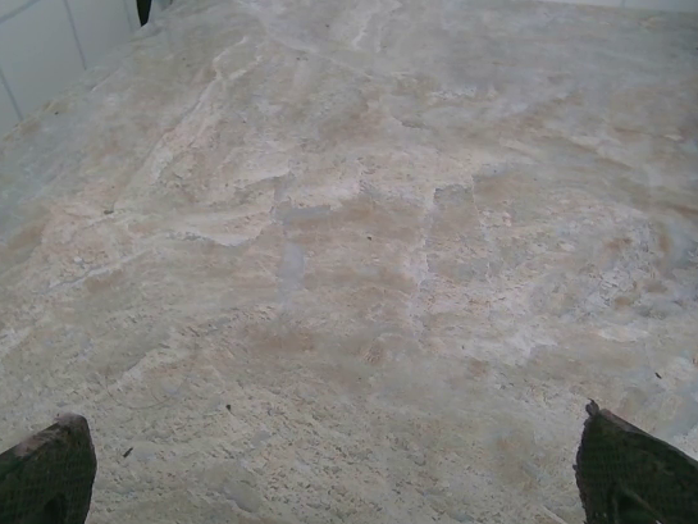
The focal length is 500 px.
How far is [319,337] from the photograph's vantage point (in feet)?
0.573

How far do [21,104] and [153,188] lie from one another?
0.594 ft

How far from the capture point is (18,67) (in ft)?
1.075

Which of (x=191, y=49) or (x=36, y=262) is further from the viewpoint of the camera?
(x=191, y=49)

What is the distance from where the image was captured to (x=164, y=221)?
0.713 feet

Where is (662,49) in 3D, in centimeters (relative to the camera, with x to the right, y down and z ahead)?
(22.1, -15.0, 36.1)

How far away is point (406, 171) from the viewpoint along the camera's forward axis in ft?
0.811

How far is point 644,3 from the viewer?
44.4 cm

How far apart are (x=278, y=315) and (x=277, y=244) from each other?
3.8cm

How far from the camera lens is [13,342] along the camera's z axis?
169 mm

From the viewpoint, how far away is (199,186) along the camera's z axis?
0.235 m

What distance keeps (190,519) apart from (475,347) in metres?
0.104

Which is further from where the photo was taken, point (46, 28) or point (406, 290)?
point (46, 28)

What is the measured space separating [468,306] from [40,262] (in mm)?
170

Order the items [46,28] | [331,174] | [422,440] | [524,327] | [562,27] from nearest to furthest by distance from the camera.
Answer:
[422,440]
[524,327]
[331,174]
[46,28]
[562,27]

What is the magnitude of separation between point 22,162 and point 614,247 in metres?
0.283

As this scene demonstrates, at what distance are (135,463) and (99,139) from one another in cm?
18.9

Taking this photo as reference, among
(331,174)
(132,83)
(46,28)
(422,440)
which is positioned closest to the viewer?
(422,440)

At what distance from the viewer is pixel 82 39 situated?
1.263 ft

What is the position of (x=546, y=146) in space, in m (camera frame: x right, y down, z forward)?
(0.103, -0.060, 0.266)

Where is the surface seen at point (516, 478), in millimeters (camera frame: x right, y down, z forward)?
(47, 61, 142)

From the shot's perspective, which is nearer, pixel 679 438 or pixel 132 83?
pixel 679 438

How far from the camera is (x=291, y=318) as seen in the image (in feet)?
0.592
